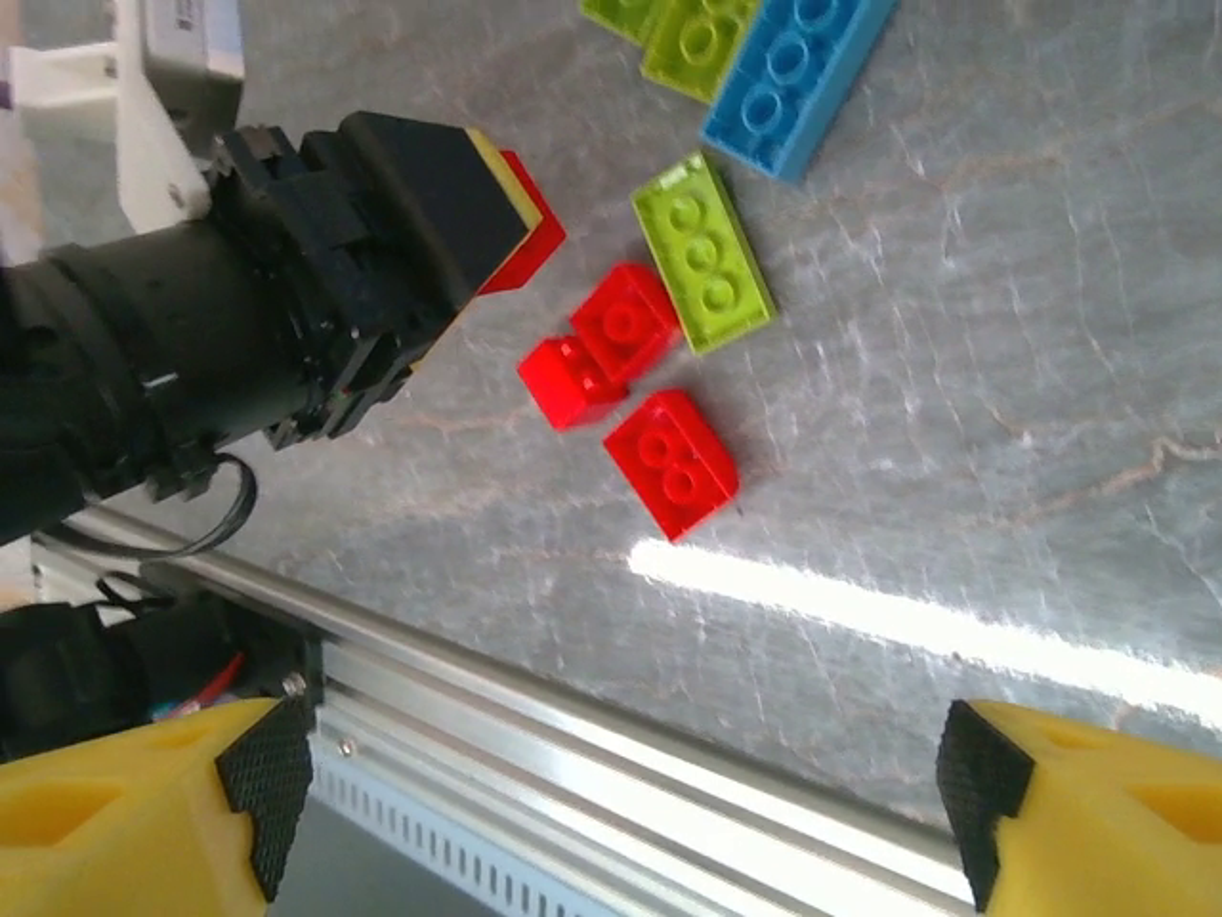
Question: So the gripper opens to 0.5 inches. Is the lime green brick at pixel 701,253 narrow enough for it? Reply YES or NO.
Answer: NO

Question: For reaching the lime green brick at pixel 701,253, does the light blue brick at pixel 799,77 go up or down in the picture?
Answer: down

